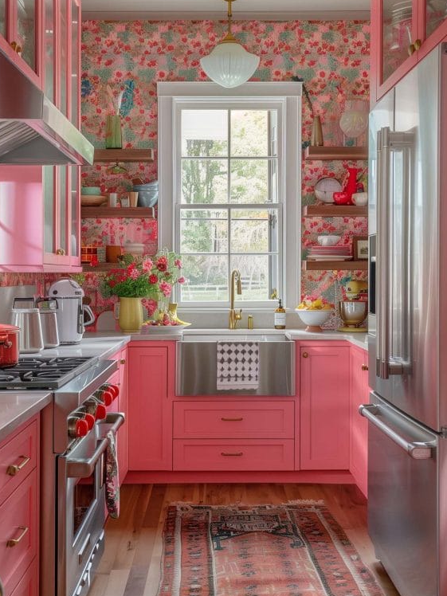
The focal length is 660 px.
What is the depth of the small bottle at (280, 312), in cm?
428.1
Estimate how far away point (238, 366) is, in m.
3.758
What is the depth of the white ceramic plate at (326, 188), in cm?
441.0
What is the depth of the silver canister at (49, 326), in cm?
307.8
